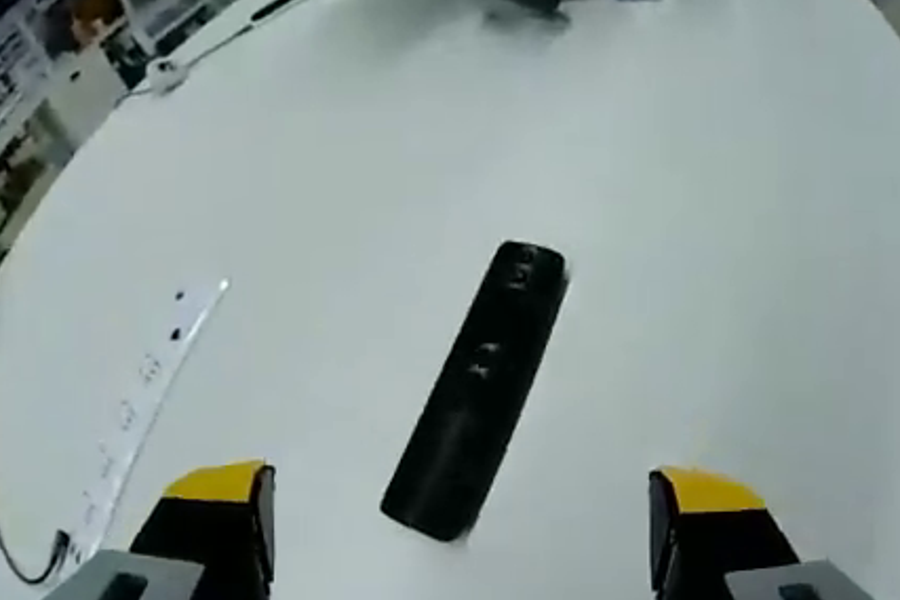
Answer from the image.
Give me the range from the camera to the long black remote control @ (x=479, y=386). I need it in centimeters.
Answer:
19.2 cm.
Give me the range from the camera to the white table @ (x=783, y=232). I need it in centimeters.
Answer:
21.4 cm.
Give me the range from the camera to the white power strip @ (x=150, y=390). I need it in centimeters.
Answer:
23.8 cm.
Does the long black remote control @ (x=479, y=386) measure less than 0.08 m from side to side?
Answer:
Yes.
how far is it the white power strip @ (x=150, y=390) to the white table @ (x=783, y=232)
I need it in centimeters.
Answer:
41.8 cm.
